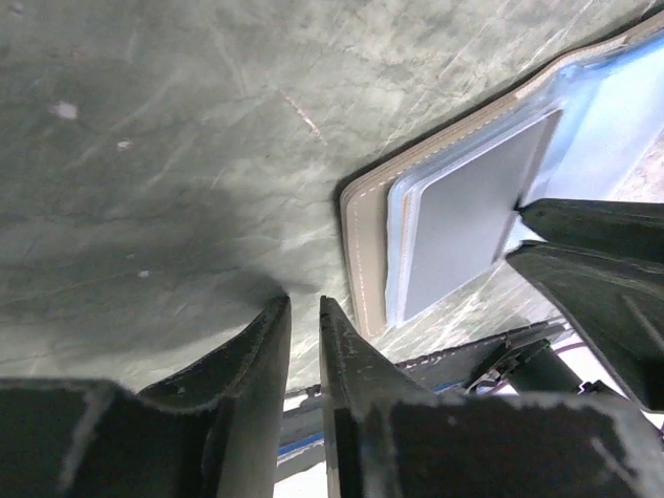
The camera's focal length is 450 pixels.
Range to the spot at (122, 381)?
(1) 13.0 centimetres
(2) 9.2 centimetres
1
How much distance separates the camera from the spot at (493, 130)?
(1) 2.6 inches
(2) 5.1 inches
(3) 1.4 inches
2
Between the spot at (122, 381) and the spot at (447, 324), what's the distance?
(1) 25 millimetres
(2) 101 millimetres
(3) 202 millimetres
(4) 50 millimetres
3
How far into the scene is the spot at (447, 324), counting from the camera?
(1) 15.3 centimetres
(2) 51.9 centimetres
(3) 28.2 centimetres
3
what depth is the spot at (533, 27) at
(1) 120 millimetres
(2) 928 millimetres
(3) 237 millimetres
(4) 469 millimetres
1
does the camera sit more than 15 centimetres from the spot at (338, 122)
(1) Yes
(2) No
2
